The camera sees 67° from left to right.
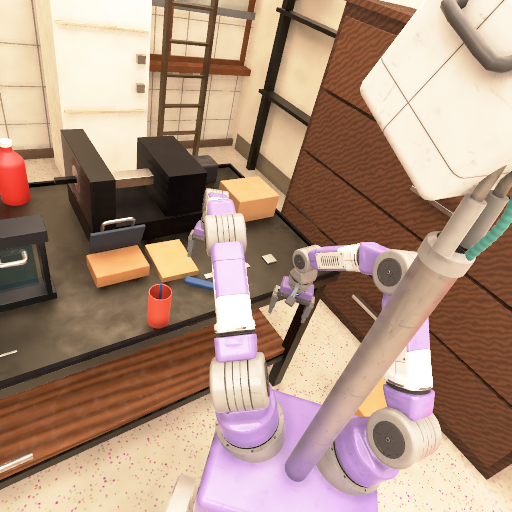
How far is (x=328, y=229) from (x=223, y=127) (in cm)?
226.7

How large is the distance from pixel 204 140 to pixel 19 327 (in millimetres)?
3382

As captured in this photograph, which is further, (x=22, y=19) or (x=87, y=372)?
(x=22, y=19)

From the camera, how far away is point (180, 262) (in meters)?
1.420

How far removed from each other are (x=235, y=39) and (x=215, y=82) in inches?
16.86

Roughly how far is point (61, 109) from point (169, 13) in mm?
1009

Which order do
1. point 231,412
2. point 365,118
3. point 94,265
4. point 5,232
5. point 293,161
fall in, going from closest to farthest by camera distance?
1. point 231,412
2. point 5,232
3. point 94,265
4. point 365,118
5. point 293,161

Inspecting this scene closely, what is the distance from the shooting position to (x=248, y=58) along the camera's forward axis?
150.21 inches

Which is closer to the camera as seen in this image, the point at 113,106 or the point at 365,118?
the point at 365,118

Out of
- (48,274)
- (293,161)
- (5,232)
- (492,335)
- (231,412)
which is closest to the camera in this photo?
(231,412)

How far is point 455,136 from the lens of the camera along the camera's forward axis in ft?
1.101

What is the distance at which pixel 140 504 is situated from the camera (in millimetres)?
1572

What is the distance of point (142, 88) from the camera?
9.284 feet

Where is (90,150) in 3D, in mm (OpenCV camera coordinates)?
(-584, -372, 1351)

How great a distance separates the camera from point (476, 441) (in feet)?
6.443

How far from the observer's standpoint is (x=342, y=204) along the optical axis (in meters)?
2.366

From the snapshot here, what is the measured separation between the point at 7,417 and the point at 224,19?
3.489 m

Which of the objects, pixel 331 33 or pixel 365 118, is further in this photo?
pixel 331 33

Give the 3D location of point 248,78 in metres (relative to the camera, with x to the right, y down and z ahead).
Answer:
(-0.076, -1.800, 3.883)

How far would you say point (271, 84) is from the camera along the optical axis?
11.446 feet

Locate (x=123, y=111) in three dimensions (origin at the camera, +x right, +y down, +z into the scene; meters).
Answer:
(-0.993, -1.083, 2.871)

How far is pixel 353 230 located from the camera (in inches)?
92.03

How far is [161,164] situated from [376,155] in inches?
47.94
